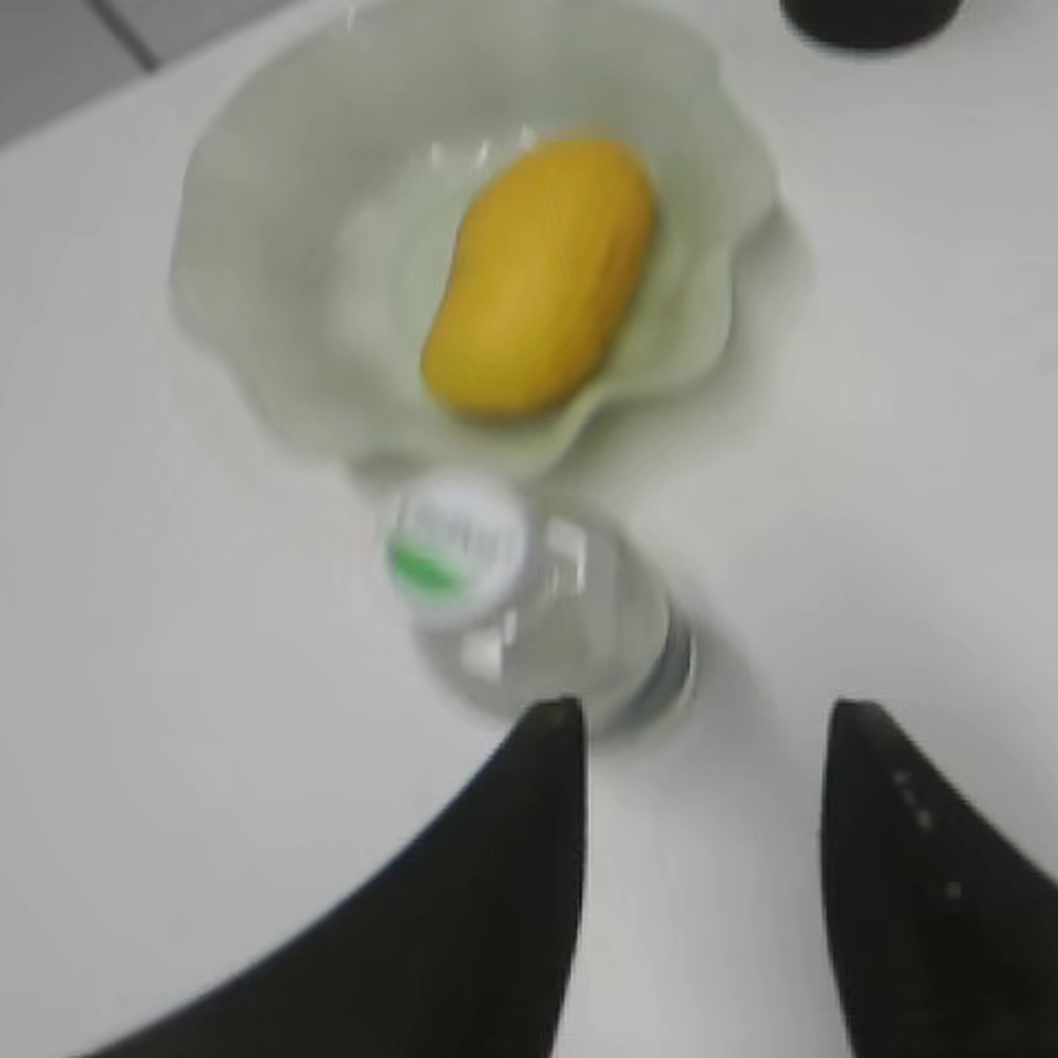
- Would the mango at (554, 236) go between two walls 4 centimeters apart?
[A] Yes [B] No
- [B]
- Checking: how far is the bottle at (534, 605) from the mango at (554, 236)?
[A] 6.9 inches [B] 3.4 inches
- [A]
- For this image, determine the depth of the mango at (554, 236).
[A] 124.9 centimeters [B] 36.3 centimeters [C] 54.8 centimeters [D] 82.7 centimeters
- [B]
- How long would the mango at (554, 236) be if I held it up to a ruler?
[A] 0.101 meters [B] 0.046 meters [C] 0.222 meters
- [A]
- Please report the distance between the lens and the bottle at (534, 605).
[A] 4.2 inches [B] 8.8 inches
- [B]
